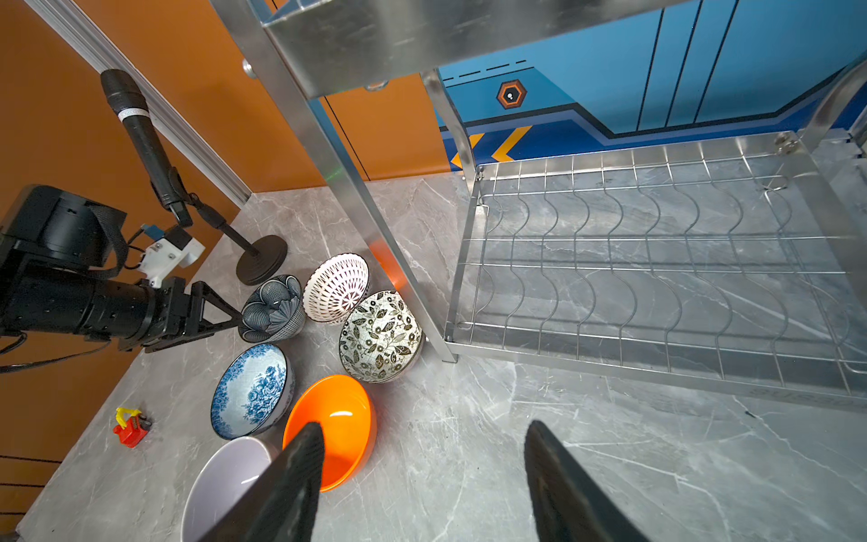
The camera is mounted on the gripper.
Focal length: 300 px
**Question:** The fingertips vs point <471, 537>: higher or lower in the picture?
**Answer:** Higher.

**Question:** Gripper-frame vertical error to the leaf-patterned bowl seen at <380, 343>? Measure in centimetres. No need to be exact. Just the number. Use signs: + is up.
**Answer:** -20

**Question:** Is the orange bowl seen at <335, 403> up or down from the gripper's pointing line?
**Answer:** down

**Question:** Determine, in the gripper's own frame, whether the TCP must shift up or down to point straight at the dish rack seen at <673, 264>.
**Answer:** down

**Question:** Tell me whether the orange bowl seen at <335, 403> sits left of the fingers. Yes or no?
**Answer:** Yes.

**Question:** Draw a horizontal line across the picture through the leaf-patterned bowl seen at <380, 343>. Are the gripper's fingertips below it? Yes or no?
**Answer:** Yes.

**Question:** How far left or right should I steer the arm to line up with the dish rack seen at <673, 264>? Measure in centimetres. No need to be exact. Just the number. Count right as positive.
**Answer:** 30

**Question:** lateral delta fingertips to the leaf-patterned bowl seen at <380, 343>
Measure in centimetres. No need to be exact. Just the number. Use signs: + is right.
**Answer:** -6

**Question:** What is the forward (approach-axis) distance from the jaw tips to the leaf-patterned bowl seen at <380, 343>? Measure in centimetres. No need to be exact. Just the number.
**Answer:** 28

